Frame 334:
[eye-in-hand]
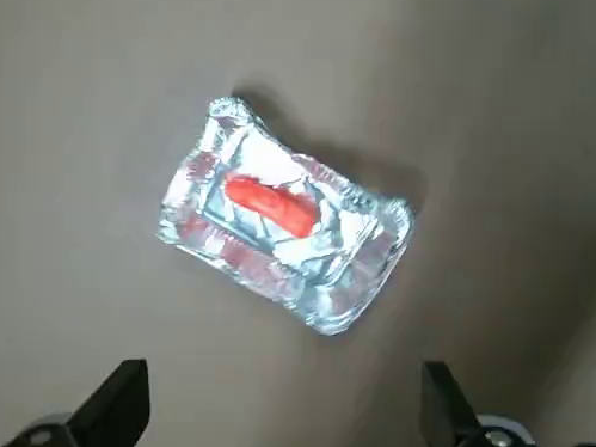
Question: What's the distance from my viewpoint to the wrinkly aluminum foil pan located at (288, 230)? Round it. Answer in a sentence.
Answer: In this image, the depth of the wrinkly aluminum foil pan located at (288, 230) is roughly 46 cm.

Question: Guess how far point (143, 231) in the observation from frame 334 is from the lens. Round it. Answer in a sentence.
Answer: From the lens, point (143, 231) in the observation from frame 334 is about 49 cm away.

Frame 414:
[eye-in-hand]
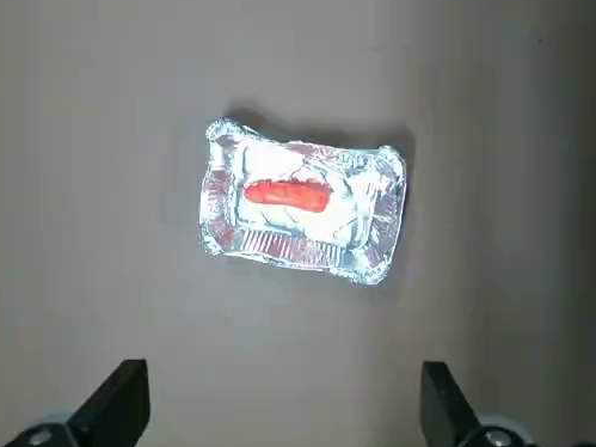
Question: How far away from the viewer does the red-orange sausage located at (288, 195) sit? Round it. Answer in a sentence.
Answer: From the lens, the red-orange sausage located at (288, 195) is about 53 cm away.

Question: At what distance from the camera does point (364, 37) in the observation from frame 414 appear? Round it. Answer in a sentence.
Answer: The distance between the lens and point (364, 37) in the observation from frame 414 is 50 cm.

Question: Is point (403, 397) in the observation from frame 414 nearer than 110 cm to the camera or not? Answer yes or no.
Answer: yes

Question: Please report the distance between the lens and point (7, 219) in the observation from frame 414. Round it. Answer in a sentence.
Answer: Relative to the camera, point (7, 219) in the observation from frame 414 sits at a depth of 60 cm.

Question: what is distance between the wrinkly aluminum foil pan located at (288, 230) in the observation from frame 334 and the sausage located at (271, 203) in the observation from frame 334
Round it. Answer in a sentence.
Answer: The wrinkly aluminum foil pan located at (288, 230) in the observation from frame 334 and the sausage located at (271, 203) in the observation from frame 334 are 3 cm apart.

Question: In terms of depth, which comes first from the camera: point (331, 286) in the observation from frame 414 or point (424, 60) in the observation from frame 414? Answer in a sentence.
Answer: Between point (331, 286) in the observation from frame 414 and point (424, 60) in the observation from frame 414, the one that comes first in depth is point (424, 60) in the observation from frame 414.

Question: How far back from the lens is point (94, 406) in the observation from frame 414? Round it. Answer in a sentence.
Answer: By my estimate, point (94, 406) in the observation from frame 414 is 11 cm from the camera.

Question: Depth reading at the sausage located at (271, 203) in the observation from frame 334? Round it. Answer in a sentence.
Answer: The z-distance from the camera to the sausage located at (271, 203) in the observation from frame 334 is 45 cm.

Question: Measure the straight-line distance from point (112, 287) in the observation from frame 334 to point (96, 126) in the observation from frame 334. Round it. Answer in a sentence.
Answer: In the real scene, point (112, 287) in the observation from frame 334 and point (96, 126) in the observation from frame 334 are separated by 17 cm, point to point.

